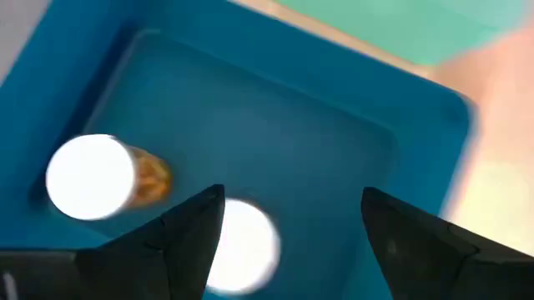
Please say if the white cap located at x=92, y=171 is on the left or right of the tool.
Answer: left
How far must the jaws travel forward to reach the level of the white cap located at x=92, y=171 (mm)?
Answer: 27
